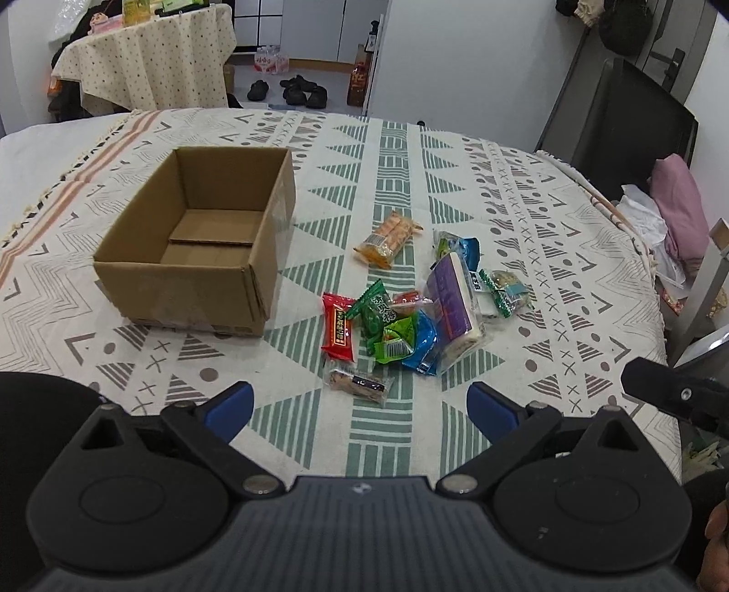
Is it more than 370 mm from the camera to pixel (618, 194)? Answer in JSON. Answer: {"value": true}
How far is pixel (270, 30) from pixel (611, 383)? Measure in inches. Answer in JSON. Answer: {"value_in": 138.3}
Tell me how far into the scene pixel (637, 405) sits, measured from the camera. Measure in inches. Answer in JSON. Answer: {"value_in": 12.3}
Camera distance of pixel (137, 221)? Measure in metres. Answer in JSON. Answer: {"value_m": 0.287}
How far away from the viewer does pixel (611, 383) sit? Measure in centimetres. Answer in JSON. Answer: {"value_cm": 32.7}
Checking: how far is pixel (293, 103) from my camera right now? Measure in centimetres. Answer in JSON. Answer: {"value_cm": 173.0}
